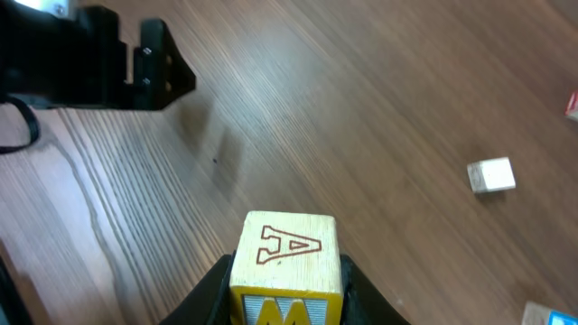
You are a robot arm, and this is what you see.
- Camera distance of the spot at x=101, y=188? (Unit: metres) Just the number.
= 0.357
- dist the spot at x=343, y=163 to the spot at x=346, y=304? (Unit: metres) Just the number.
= 0.276
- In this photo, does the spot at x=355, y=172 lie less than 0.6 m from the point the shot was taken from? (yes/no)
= Yes.
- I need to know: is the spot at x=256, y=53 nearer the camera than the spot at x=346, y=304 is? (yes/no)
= No.
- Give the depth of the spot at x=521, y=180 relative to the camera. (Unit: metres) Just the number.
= 0.330
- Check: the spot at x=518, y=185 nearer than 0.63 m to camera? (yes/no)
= Yes.
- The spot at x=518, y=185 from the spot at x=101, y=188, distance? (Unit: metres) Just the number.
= 0.492
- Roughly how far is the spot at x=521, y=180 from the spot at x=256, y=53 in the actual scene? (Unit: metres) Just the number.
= 0.348
